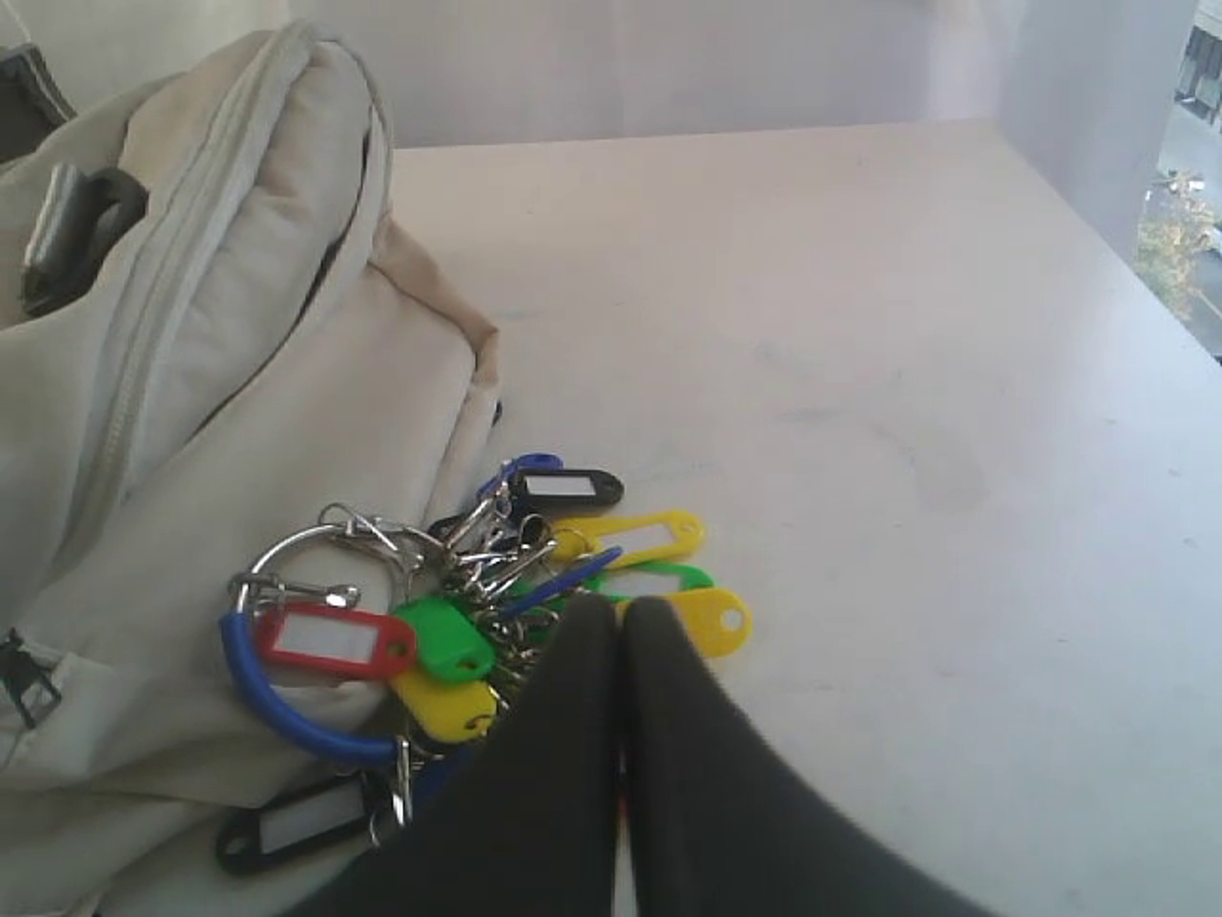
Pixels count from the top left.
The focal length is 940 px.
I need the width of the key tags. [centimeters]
Roughly 2.0 cm
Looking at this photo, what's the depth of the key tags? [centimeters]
Roughly 29.8 cm
